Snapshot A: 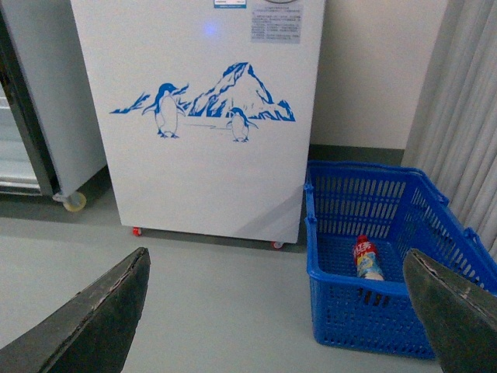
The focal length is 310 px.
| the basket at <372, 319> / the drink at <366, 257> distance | 21.6 cm. |
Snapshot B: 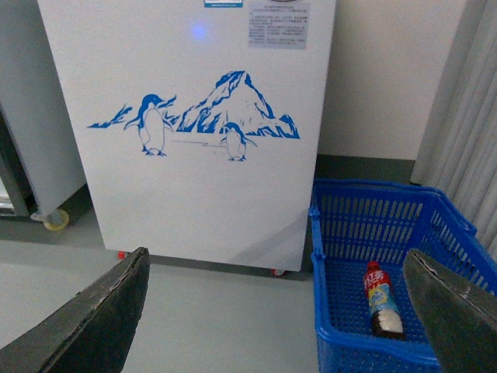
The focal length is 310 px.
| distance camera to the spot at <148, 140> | 65.3 cm. |
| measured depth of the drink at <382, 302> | 67.0 cm. |
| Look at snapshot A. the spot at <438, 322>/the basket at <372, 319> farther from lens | The basket at <372, 319>. |
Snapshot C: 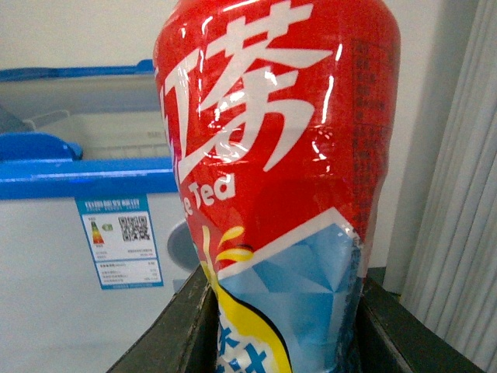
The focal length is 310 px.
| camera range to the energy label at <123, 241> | 27.7 cm. |
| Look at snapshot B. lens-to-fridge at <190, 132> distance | 63.1 cm. |
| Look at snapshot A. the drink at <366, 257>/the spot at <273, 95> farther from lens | The drink at <366, 257>. |
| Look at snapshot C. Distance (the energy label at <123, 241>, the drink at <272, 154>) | 25.0 cm. |
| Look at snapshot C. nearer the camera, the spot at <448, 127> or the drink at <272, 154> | The drink at <272, 154>. |
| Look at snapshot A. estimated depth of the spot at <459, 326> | 7.7 cm. |
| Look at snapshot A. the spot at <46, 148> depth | 82.4 cm. |
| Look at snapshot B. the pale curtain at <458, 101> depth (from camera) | 90.2 cm. |
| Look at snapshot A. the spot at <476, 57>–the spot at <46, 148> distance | 111.7 cm. |
